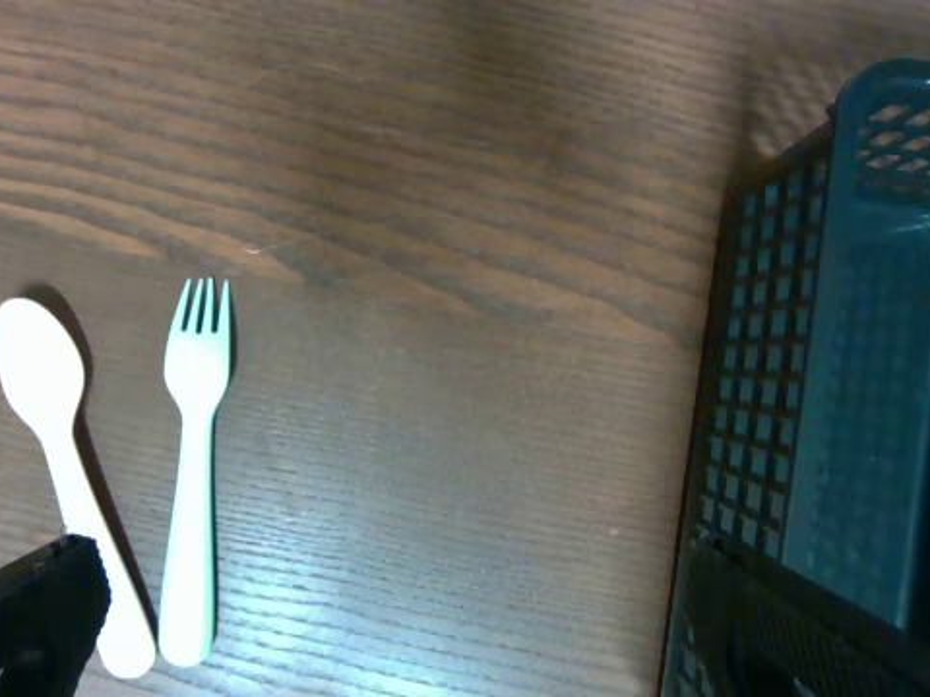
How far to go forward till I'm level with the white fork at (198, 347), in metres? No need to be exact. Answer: Around 0.16 m to go.
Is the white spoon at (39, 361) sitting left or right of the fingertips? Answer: Looks like left.
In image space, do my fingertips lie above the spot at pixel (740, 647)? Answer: Yes.
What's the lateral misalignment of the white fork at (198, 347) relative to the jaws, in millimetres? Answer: 77 mm to the left to line up with the white fork at (198, 347).
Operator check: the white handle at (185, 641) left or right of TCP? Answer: It's left for the white handle at (185, 641).
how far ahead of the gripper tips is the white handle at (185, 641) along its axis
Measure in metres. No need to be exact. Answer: 0.11 m along the approach axis.
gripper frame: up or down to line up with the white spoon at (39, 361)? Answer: In the gripper frame, pointing straight at the white spoon at (39, 361) requires the gripper to move down.
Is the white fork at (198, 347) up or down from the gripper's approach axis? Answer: To aim directly at the white fork at (198, 347), the end effector must shift, in its own frame, down.
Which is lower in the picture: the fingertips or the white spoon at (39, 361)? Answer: In the picture, the fingertips appear lower than the white spoon at (39, 361).
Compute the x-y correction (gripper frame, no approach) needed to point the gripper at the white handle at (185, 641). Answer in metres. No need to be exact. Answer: The alignment correction needed for the white handle at (185, 641) in the gripper frame is 0.08 m to the left and 0.15 m down.
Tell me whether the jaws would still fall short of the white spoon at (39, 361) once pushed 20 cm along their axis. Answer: no
